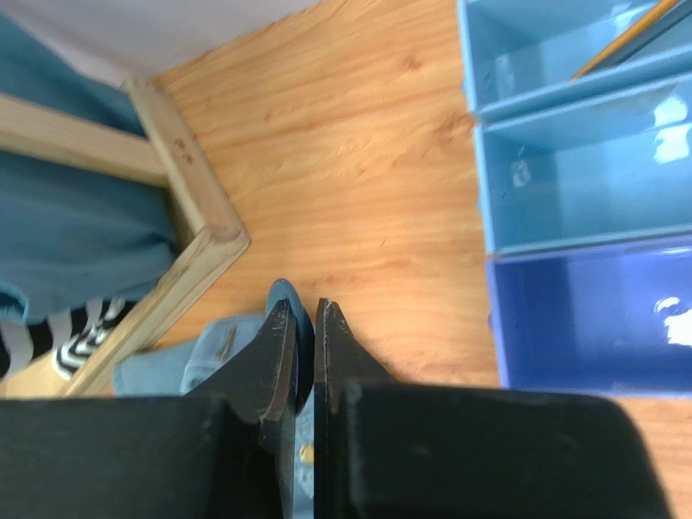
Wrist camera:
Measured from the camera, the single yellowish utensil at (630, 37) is 10.4 in away.
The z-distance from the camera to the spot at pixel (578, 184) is 12.4 in.
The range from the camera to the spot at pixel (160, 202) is 18.3 in.
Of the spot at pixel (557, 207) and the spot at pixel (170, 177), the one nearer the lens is the spot at pixel (557, 207).
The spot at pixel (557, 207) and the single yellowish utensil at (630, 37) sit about 4.1 in from each other.
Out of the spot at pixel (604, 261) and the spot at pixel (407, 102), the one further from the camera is the spot at pixel (407, 102).
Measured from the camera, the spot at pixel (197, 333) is 18.8 in away.
